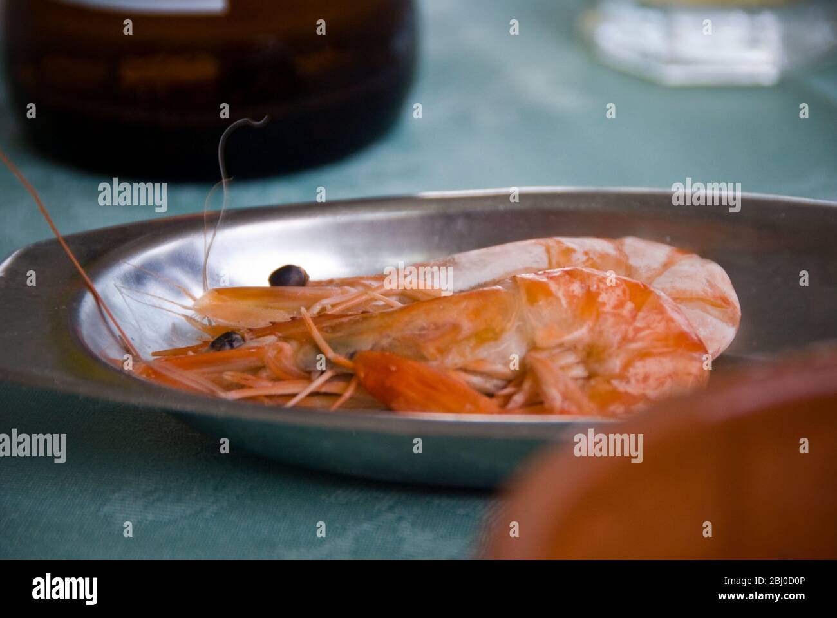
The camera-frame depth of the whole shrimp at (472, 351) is 29.1 cm.
